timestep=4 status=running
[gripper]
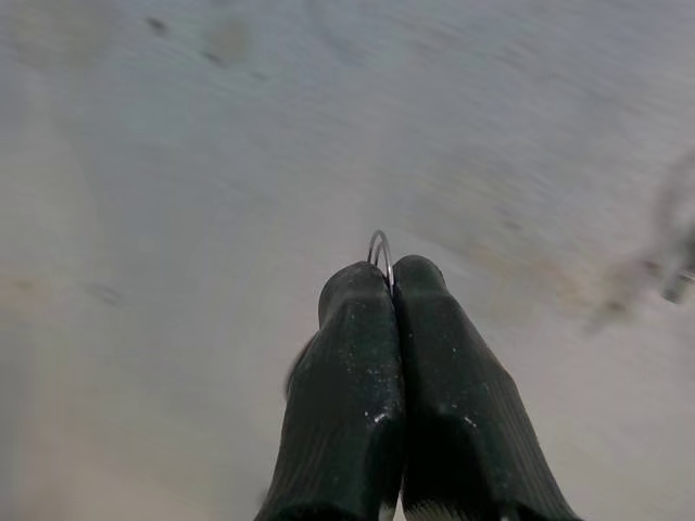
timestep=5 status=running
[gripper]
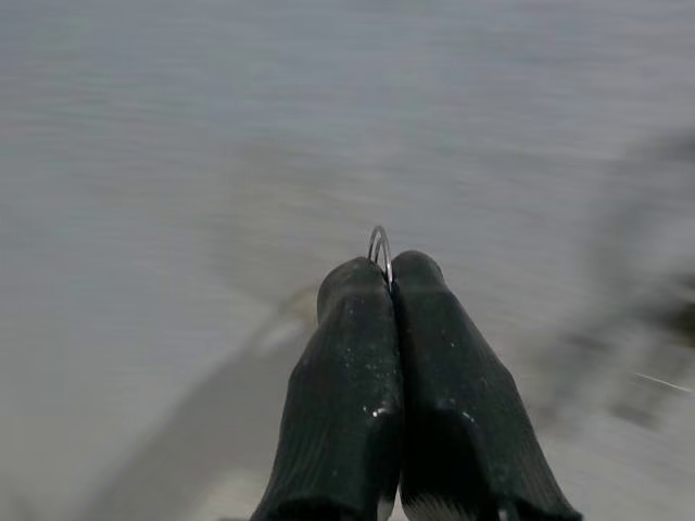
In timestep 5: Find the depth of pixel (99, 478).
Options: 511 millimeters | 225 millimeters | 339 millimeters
225 millimeters
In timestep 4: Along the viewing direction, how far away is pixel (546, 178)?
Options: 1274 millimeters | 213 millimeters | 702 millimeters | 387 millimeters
213 millimeters
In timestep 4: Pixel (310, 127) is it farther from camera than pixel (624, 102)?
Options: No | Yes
Yes
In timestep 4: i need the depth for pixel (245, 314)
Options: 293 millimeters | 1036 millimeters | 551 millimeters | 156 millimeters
293 millimeters
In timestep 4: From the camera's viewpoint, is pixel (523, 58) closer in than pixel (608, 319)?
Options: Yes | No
Yes
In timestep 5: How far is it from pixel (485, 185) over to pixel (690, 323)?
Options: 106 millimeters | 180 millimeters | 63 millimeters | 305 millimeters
63 millimeters
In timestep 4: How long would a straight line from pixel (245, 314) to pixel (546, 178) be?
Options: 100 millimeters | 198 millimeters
198 millimeters
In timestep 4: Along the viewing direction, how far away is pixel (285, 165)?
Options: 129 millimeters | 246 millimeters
246 millimeters
